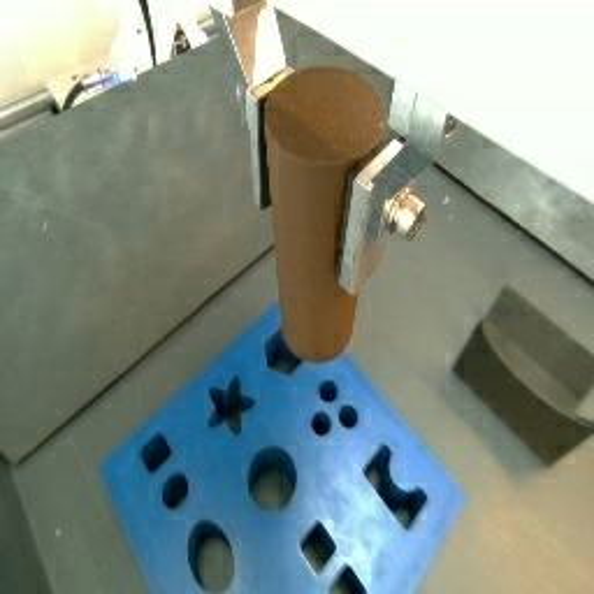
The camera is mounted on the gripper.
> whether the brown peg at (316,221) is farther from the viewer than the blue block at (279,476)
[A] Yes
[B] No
[B] No
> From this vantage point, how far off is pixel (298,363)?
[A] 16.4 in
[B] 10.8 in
[A] 16.4 in
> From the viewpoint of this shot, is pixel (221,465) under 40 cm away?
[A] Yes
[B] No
[A] Yes
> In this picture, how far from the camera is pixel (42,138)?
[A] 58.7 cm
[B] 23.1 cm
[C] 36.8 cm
[C] 36.8 cm
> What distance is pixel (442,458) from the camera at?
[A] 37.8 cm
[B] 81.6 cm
[A] 37.8 cm
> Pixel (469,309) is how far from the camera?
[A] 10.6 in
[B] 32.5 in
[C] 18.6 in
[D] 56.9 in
[C] 18.6 in
